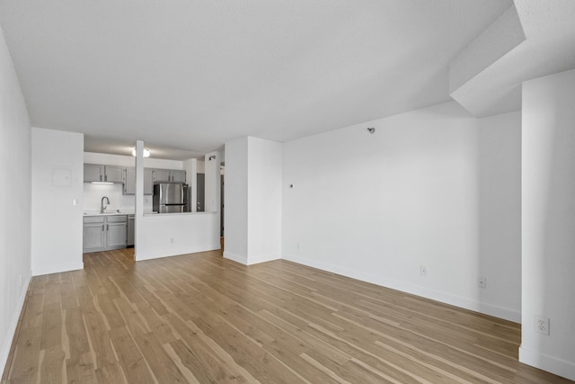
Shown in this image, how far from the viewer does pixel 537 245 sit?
2.09 m

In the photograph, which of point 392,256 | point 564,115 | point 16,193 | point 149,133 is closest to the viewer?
point 564,115

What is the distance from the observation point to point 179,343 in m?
2.33

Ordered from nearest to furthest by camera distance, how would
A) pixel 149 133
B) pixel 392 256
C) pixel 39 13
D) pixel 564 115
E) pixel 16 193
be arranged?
pixel 39 13, pixel 564 115, pixel 16 193, pixel 392 256, pixel 149 133

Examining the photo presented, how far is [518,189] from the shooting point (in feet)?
9.08

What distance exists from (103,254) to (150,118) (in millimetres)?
3870

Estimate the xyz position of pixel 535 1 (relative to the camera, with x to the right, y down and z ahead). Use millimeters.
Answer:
(1157, -887, 1256)

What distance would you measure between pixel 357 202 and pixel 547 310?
247 centimetres

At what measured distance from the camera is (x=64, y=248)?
4629mm

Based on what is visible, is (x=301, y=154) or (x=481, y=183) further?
(x=301, y=154)

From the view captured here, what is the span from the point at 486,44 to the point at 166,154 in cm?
689

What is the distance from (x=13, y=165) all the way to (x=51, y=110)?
4.24 feet

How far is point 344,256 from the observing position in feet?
14.4

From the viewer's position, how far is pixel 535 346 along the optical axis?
2.06 m

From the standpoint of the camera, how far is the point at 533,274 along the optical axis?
210 cm

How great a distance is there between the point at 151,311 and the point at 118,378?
1139 mm

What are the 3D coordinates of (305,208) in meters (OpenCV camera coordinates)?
(0.35, 0.31, 5.09)

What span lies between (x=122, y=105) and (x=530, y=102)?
414cm

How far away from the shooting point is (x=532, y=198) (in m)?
2.11

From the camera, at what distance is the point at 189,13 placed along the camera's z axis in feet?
5.46

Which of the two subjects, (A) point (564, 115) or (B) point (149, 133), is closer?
(A) point (564, 115)

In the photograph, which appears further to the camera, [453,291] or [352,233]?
[352,233]

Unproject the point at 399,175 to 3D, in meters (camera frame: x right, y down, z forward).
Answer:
(1.55, -0.22, 3.73)
